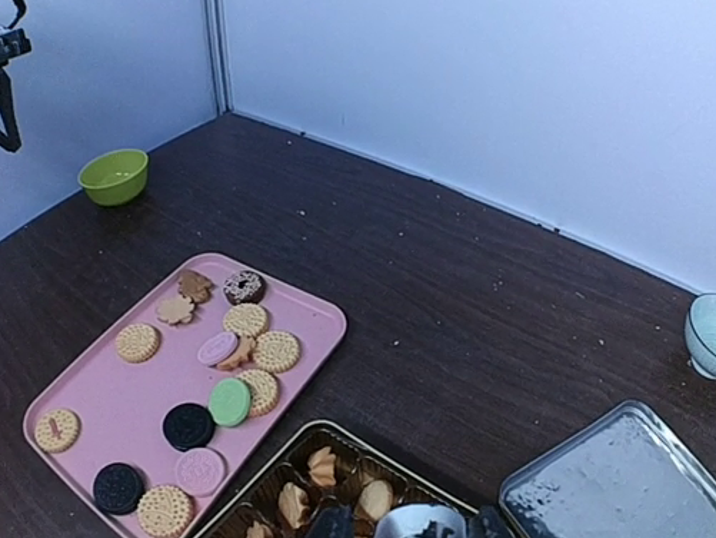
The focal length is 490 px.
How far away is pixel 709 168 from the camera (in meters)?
0.46

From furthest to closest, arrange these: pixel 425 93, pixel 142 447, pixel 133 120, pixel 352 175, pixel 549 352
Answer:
pixel 133 120 > pixel 352 175 > pixel 425 93 > pixel 549 352 > pixel 142 447

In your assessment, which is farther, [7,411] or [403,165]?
[403,165]

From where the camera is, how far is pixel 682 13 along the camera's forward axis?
1.300 feet

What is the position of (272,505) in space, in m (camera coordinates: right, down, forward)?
(-0.066, 0.173, 0.326)

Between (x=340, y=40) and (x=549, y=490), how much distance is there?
2.201ft

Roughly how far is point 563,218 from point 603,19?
28.1cm

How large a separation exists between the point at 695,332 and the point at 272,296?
0.45 m

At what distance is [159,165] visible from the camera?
0.77 metres

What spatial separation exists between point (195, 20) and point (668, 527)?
103.1 centimetres

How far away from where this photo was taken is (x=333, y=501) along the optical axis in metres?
0.32

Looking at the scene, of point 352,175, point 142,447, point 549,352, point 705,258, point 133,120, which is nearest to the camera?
point 142,447

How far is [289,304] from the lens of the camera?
522mm

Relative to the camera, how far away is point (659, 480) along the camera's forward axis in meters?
0.35

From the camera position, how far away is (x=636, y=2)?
42.4cm

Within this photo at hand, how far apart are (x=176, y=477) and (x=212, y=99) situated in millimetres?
783

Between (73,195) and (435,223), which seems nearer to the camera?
(435,223)

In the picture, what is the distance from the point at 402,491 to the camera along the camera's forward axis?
323 mm

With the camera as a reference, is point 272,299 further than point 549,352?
Yes

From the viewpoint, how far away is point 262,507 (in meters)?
0.32

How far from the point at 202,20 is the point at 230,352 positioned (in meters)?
0.69

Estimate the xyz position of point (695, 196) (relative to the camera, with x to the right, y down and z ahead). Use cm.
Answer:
(41.5, -9.1, 49.4)

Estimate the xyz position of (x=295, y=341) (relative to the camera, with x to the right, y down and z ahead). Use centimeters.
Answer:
(-6.2, 7.1, 47.1)
